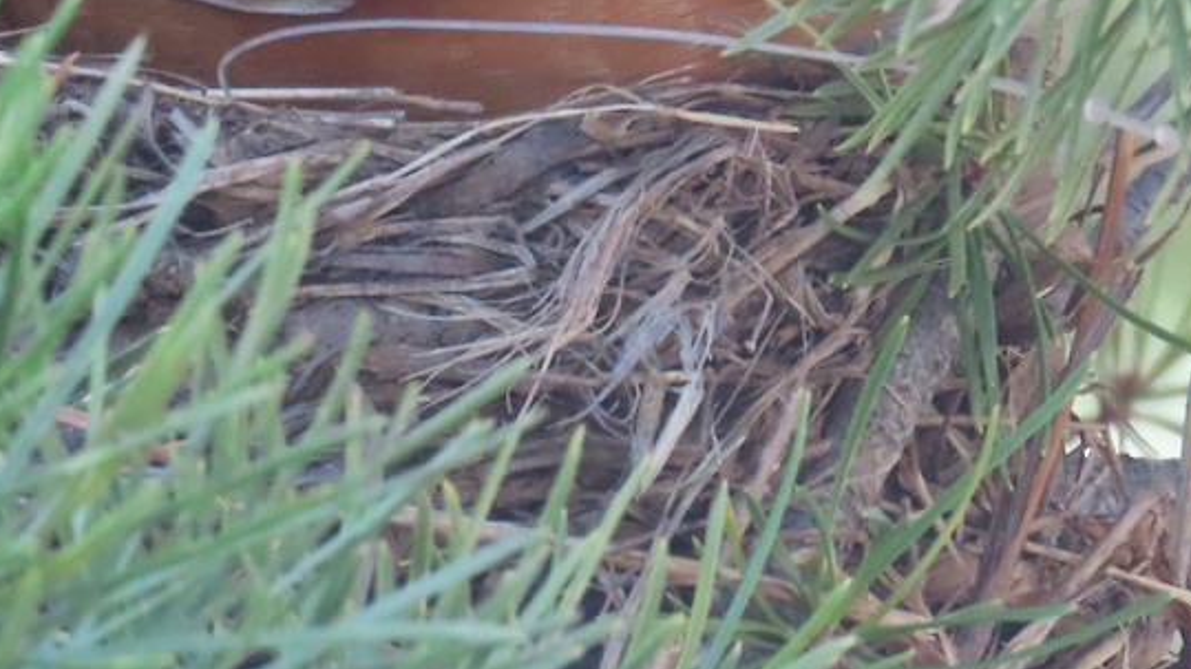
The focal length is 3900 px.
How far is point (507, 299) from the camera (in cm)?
37.5
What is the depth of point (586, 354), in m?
0.37
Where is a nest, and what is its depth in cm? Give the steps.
Location: (566, 272)
Edge pixels: (56, 104), (949, 358)
Size in the image = sqrt((949 - 56)**2 + (358 - 104)**2) = 928 px
Real size ~ 8.9 cm
Depth = focal length * real size / size in the image = 3900 * 8.9 / 928 = 37.4 cm
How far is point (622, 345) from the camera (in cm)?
36.8
